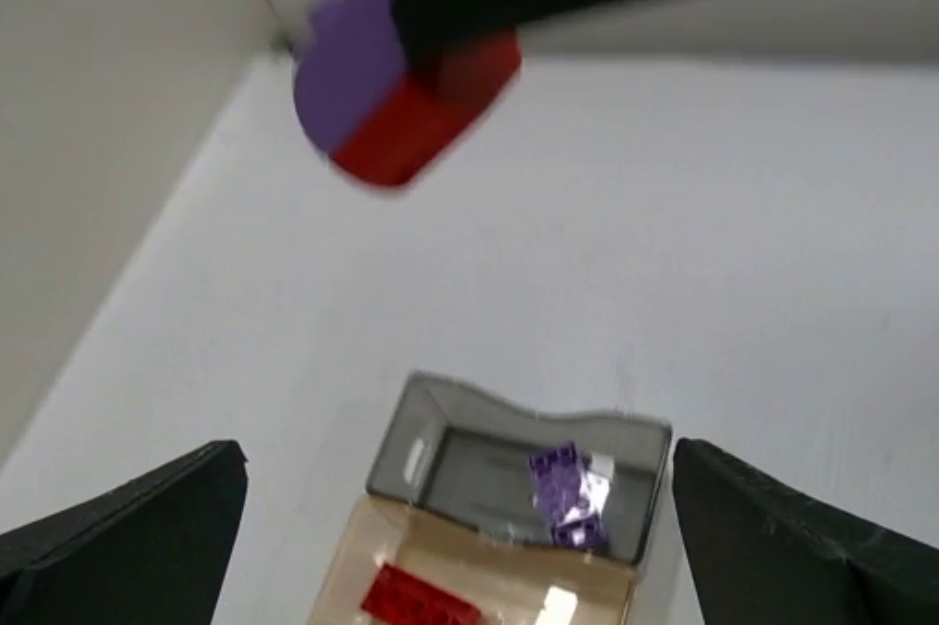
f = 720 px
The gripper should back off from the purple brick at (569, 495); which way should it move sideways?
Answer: left
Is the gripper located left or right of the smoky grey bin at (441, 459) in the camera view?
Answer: right
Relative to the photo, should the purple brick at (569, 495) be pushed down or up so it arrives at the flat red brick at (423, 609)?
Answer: down
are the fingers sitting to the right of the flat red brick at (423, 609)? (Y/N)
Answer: Y.
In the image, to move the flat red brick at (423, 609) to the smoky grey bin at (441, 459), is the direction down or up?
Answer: up
